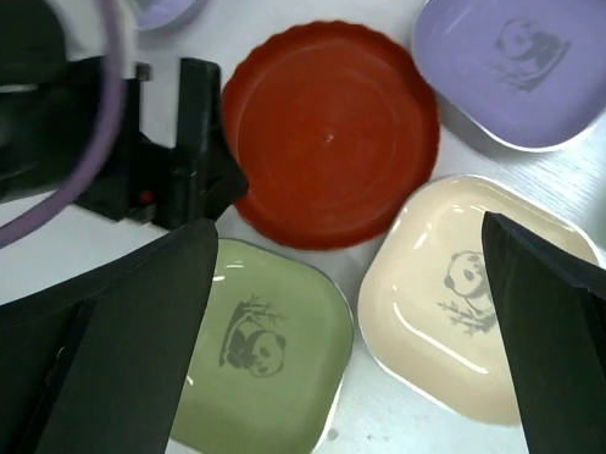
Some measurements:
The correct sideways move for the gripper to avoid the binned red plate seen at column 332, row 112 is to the right.
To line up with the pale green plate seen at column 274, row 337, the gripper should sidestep left.
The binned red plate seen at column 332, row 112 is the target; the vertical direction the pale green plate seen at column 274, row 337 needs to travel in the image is up.
